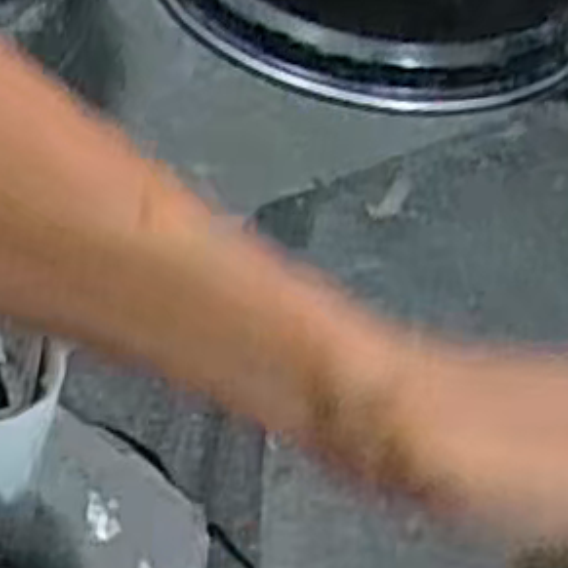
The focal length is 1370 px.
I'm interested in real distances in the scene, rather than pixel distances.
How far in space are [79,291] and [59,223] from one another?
0.066 feet

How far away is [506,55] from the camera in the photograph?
48.32 inches

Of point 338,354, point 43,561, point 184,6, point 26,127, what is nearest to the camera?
point 26,127

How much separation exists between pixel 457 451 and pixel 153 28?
1.049 meters

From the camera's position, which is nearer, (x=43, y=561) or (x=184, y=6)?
(x=43, y=561)

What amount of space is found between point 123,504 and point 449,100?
55.4 centimetres

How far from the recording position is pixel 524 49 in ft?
4.032

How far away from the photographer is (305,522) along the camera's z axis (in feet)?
2.872

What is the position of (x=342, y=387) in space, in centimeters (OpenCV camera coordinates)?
(1.5, 2.6, 35.2)

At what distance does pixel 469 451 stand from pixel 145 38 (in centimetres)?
106.0

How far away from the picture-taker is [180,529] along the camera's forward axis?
0.856 m

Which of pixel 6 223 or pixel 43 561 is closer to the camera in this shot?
pixel 6 223

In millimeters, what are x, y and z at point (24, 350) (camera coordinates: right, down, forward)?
(-151, 39, 792)

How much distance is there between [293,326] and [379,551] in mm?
540

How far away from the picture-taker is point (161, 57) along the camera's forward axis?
135.1 cm

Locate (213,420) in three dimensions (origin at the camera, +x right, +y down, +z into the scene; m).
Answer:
(-0.045, 0.088, 0.882)

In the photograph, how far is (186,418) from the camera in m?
0.884

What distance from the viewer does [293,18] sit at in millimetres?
1218

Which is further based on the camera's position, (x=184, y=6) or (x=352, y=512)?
(x=184, y=6)

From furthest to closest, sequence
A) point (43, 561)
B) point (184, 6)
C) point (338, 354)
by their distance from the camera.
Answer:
point (184, 6)
point (43, 561)
point (338, 354)

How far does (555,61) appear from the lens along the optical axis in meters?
1.267

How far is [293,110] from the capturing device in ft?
4.180

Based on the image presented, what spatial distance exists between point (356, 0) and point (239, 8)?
116 millimetres
